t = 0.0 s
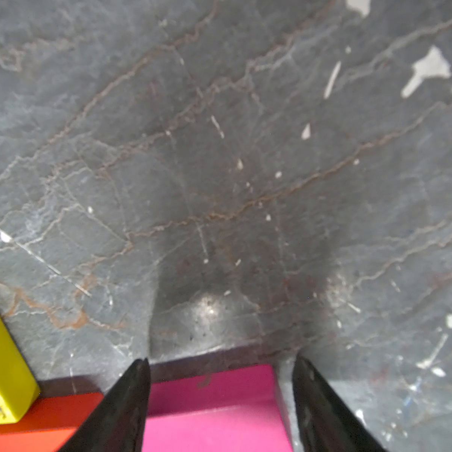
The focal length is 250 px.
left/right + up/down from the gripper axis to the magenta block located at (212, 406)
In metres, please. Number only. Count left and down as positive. [0.005, 0.003]
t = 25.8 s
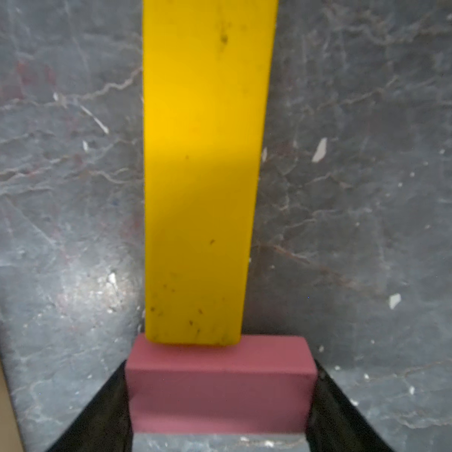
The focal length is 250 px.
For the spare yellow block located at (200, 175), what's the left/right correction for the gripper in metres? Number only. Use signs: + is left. 0.007
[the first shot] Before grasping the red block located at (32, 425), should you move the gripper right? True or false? False
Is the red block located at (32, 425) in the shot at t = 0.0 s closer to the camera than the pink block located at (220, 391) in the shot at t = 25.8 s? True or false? False
